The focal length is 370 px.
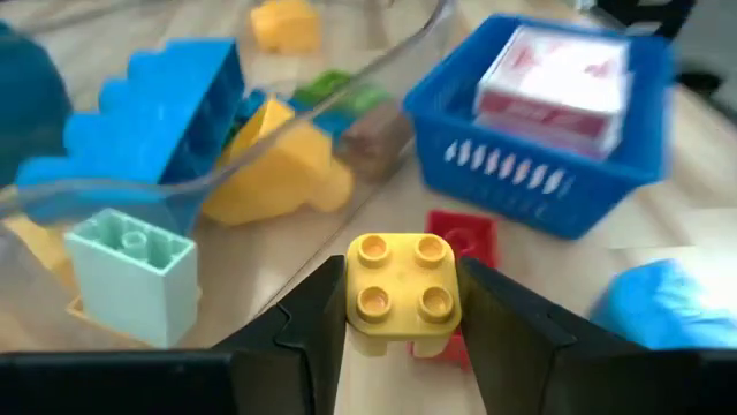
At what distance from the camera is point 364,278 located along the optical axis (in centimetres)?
10.4

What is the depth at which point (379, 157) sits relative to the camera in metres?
0.207

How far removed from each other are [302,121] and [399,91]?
0.466 ft

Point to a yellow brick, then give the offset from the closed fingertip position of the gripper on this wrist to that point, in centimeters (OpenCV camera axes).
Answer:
(402,283), offset (-0.1, 0.1, -0.6)

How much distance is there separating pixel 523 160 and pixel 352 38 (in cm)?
27.9

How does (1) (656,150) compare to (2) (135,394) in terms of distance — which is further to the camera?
(1) (656,150)

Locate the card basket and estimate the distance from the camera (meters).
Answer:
(541, 173), 0.167 meters

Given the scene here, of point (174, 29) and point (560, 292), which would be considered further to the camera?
point (174, 29)

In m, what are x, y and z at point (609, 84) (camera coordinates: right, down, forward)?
(0.122, -0.065, 0.189)

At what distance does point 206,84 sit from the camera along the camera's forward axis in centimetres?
17.9

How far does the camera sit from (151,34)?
0.399 meters

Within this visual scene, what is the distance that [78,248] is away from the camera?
0.110 meters

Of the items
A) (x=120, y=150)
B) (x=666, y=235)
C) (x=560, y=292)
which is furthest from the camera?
(x=666, y=235)

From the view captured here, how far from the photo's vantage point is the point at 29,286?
0.178 metres

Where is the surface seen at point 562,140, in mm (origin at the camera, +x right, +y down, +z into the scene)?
(99, -37, 192)

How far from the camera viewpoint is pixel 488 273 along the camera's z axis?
0.092 metres

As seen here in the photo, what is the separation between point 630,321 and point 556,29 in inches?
7.58

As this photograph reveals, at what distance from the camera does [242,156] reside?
16.4cm

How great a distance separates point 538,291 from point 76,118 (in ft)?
0.724
